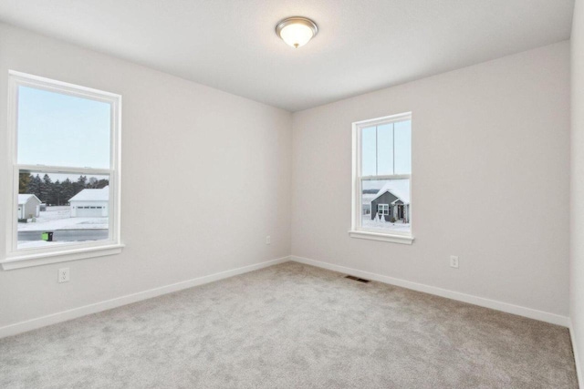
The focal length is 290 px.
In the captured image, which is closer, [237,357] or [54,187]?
[237,357]

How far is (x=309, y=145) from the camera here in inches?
181

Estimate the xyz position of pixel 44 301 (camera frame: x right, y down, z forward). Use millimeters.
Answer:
(-2144, 924, 2506)

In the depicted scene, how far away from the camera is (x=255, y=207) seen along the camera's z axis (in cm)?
430

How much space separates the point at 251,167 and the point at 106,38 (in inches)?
87.1

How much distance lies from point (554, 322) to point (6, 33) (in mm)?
5200

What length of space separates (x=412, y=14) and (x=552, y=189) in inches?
77.1

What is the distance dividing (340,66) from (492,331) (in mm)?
2833

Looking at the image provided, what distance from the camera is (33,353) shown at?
2.07 m

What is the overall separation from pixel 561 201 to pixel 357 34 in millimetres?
2291

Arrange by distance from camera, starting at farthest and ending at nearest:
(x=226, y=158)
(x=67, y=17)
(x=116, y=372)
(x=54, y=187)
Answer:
(x=226, y=158)
(x=54, y=187)
(x=67, y=17)
(x=116, y=372)

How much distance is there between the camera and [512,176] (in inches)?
109

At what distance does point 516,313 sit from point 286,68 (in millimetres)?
3342

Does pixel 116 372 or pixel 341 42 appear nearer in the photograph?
pixel 116 372

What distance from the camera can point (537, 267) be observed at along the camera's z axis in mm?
2639

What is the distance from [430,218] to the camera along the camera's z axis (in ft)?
10.9

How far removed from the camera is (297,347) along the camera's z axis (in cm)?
217

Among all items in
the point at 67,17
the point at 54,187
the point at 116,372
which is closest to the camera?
the point at 116,372

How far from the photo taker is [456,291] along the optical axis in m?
3.12

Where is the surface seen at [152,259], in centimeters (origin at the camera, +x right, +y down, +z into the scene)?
(-154, 72, 321)

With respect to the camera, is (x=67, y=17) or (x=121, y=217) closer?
(x=67, y=17)

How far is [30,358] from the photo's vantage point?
79.3 inches

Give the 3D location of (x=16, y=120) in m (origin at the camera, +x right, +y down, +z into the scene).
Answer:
(-2.31, -0.62, 2.43)
